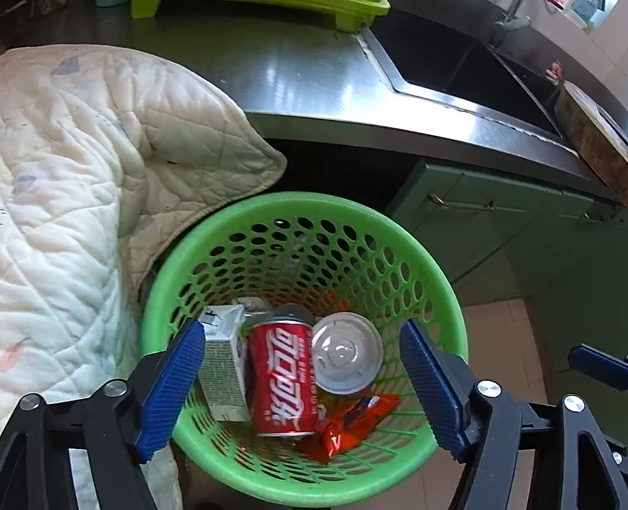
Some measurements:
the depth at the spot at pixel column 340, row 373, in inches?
13.9 inches

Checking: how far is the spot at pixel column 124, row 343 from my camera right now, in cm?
24.2 centimetres

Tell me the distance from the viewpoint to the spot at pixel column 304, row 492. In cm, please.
18.1 centimetres

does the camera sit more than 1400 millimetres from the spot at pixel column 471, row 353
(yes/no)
no

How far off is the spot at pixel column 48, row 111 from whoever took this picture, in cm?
18.2 centimetres

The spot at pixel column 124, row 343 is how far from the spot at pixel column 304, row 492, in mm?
191 millimetres

